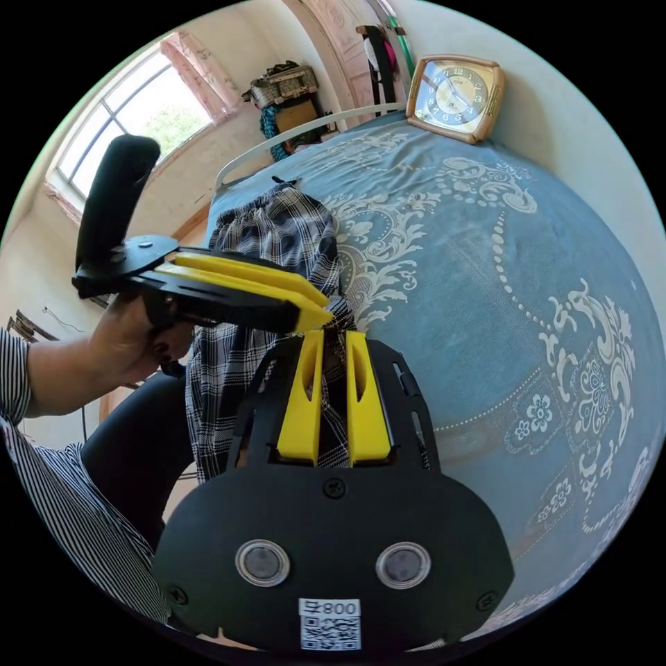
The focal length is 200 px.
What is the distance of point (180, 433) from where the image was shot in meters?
0.25

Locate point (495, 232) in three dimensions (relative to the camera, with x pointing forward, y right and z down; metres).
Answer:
(0.222, 0.257, -0.174)

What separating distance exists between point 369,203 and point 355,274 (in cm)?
18.1

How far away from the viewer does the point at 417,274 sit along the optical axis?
0.777 ft

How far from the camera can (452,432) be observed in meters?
0.16

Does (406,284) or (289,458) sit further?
(406,284)

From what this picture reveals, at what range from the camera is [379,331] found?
0.22 meters

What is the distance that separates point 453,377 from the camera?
0.598ft

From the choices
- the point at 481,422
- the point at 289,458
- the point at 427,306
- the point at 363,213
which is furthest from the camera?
the point at 363,213

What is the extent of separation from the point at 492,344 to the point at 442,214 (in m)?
0.23

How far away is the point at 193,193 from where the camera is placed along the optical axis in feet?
6.17

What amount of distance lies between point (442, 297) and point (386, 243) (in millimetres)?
122

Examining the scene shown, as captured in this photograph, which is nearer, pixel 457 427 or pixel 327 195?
pixel 457 427

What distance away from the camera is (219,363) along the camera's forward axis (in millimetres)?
254

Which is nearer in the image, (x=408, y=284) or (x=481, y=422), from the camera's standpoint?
(x=481, y=422)

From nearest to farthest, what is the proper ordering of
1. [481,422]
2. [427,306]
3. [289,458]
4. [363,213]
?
[289,458], [481,422], [427,306], [363,213]

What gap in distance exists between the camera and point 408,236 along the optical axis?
0.26m

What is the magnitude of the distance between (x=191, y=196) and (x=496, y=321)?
351.4 centimetres

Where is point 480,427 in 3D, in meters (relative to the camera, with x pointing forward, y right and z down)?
(0.155, 0.146, 0.086)

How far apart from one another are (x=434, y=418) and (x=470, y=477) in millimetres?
76

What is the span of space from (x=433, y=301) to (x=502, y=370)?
11.4 centimetres

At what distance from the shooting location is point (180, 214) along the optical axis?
6.651 feet

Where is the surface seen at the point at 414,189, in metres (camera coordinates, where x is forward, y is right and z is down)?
(0.302, 0.157, -0.301)
